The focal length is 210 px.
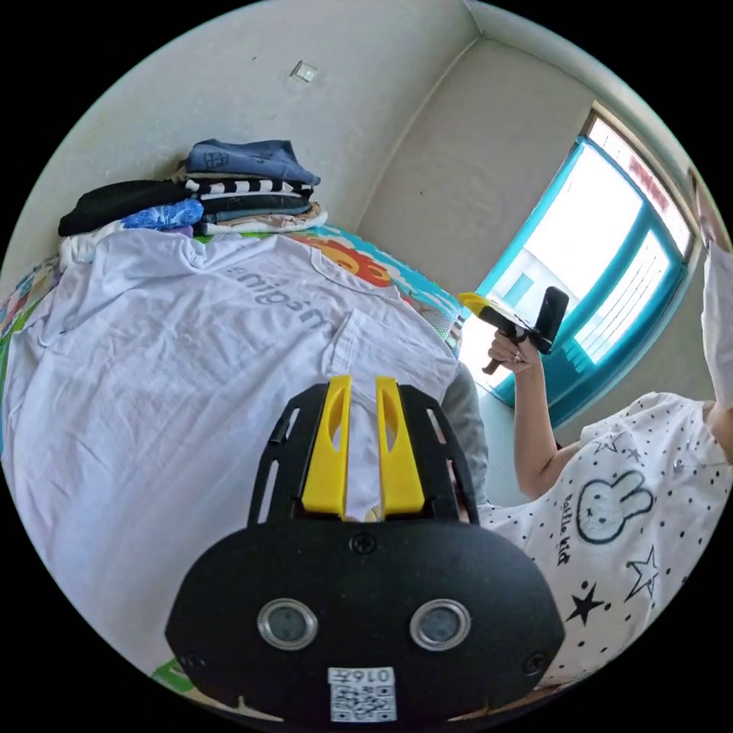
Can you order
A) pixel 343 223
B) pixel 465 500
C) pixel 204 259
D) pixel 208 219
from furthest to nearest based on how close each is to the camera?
pixel 343 223 > pixel 208 219 > pixel 204 259 > pixel 465 500

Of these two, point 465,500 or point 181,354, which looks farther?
point 181,354

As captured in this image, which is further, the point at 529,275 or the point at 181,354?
the point at 529,275

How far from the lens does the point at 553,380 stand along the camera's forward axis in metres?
1.515

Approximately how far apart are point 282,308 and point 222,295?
10.4cm

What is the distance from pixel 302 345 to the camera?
280 millimetres

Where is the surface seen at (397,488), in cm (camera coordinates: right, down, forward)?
(0.9, 3.8, 6.5)

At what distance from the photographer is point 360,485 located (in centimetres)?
20.6

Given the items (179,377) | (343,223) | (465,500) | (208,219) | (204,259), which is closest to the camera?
(465,500)

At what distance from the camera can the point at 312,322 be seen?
0.323 m

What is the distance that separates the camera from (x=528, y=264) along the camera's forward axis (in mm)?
1380

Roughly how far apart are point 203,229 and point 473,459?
942mm

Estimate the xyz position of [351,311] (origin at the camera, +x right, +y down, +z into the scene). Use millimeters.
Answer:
(-35, -113, 382)

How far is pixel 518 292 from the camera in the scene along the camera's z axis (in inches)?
60.60

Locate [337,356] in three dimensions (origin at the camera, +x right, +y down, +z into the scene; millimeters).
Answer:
(-46, -23, 297)

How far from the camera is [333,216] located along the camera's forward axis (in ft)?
4.152

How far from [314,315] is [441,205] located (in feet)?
5.261

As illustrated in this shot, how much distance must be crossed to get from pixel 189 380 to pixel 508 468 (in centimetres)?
196.0

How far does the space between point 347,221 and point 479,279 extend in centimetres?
110.8

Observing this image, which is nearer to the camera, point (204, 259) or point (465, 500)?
point (465, 500)

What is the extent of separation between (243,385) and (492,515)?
43.8cm

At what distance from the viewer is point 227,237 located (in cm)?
41.7

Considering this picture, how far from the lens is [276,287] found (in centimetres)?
35.9
